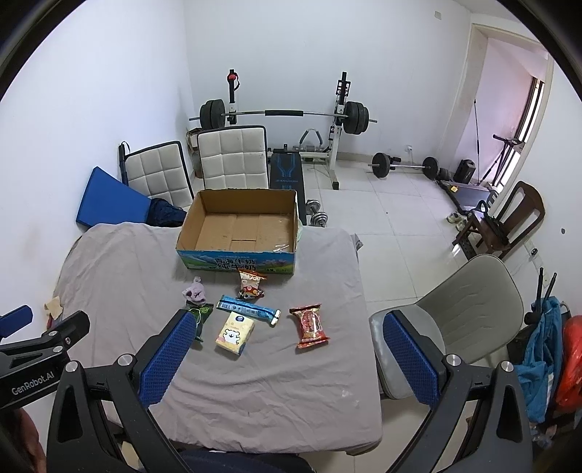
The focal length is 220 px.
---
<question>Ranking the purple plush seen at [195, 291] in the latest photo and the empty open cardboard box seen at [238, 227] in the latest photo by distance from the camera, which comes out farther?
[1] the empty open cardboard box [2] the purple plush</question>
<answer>[1] the empty open cardboard box</answer>
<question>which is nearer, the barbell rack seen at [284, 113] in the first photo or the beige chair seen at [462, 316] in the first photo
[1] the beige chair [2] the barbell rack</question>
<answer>[1] the beige chair</answer>
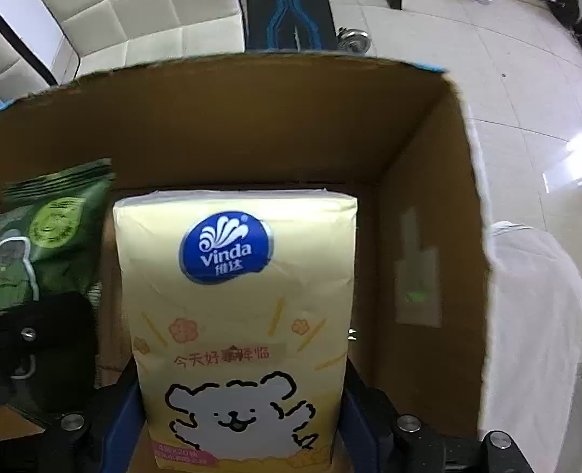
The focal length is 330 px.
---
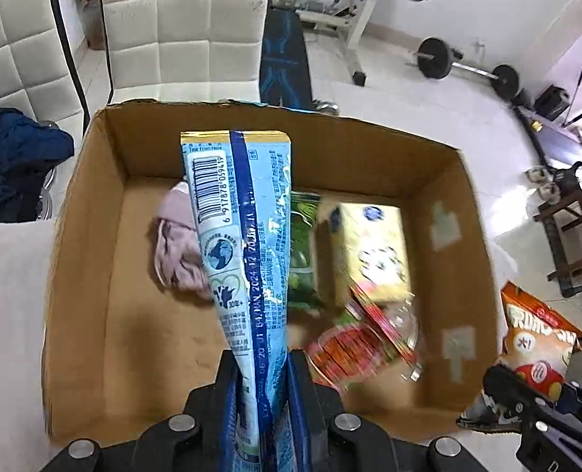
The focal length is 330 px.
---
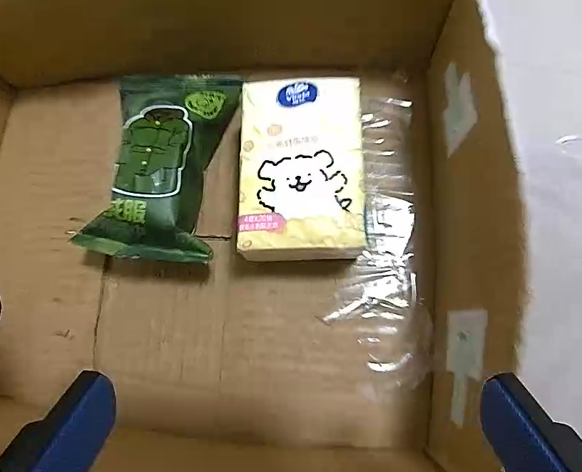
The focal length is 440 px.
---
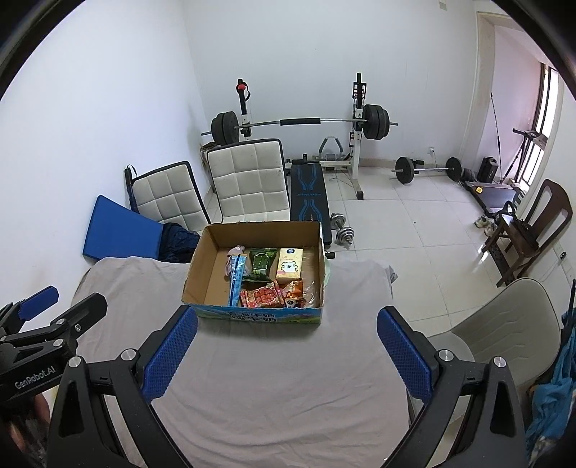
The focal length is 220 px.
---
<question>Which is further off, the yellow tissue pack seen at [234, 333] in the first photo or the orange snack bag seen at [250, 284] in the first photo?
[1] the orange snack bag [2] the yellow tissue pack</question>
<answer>[1] the orange snack bag</answer>
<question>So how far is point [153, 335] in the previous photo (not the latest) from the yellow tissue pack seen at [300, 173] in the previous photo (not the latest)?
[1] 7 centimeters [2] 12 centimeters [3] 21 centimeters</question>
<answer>[2] 12 centimeters</answer>
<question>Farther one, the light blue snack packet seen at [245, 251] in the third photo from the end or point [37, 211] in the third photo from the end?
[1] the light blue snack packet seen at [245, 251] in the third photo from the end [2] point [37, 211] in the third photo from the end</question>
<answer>[2] point [37, 211] in the third photo from the end</answer>
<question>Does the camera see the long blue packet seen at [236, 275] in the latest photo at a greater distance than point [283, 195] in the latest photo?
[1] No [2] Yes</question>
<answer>[1] No</answer>
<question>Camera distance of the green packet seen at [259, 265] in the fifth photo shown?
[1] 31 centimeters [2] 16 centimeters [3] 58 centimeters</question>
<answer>[3] 58 centimeters</answer>
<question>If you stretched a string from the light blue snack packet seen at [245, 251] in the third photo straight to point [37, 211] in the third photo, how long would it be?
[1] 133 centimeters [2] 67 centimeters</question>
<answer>[2] 67 centimeters</answer>
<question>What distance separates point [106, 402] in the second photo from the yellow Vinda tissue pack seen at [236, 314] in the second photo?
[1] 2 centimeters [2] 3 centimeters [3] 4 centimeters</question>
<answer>[3] 4 centimeters</answer>
